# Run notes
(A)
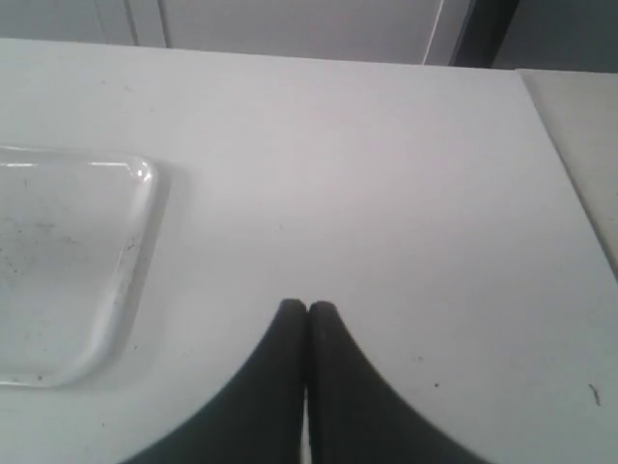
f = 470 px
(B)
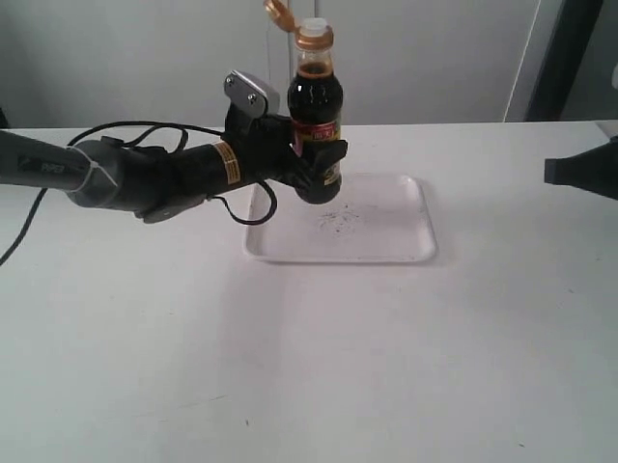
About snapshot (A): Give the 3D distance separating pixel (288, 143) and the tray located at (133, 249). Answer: 165 millimeters
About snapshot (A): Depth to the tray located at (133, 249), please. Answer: 352 millimeters
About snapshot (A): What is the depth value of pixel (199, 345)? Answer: 313 millimeters
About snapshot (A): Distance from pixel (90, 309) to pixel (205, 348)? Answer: 82 millimeters
